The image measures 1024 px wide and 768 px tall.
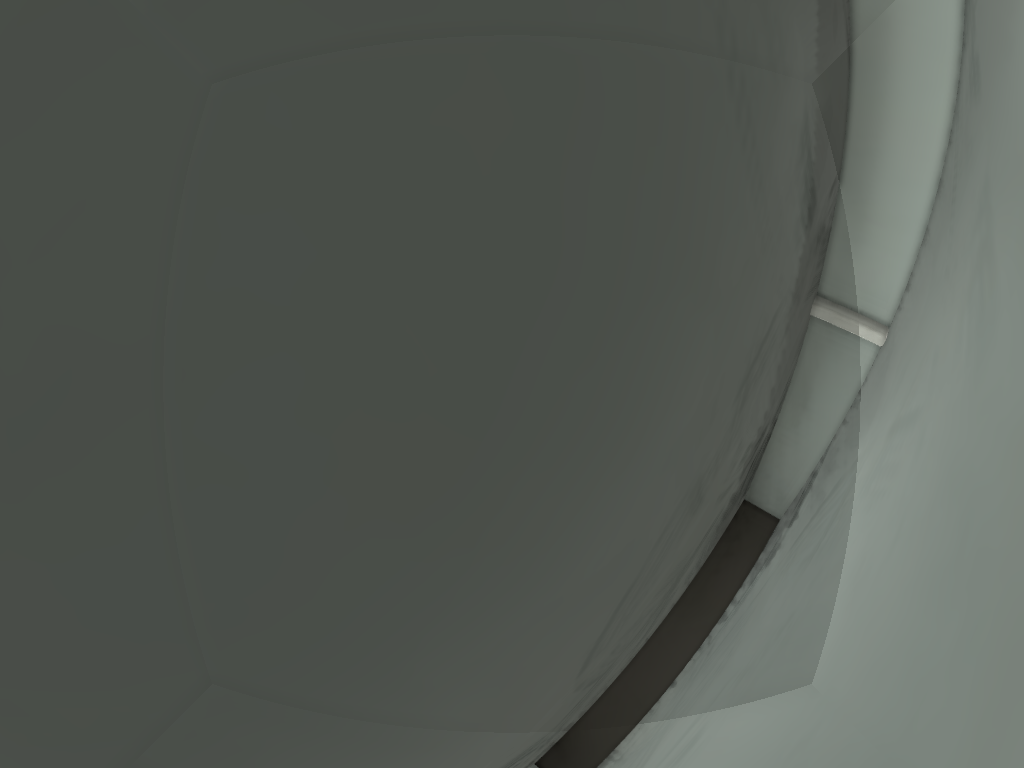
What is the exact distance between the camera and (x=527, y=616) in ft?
0.70

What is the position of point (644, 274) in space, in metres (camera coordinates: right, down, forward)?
(0.046, -0.038, 0.145)

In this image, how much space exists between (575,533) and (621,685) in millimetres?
1359

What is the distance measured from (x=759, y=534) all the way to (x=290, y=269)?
1654 millimetres

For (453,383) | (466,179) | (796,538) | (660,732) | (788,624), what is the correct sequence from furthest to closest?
(796,538)
(660,732)
(788,624)
(453,383)
(466,179)

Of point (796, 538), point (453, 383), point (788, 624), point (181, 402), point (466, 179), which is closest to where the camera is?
point (181, 402)

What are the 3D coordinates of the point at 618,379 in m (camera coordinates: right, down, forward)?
(0.040, -0.002, 0.163)

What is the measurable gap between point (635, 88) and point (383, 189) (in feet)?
0.27

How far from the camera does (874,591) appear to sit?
0.17 m

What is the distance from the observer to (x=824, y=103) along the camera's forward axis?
285 mm

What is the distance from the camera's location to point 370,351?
80mm

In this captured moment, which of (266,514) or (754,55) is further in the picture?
(754,55)

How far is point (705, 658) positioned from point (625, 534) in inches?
32.13

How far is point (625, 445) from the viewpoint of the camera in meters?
0.20

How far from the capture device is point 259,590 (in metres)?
0.08

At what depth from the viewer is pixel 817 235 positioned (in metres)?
0.46

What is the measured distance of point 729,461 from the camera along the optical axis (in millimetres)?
541

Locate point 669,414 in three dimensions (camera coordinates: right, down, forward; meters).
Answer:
(0.086, 0.017, 0.232)

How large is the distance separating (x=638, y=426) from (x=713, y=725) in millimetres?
353

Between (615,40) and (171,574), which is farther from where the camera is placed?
(615,40)

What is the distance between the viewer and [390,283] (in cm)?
7.7

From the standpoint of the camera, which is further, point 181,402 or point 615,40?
point 615,40

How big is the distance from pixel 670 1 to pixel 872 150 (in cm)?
62.3
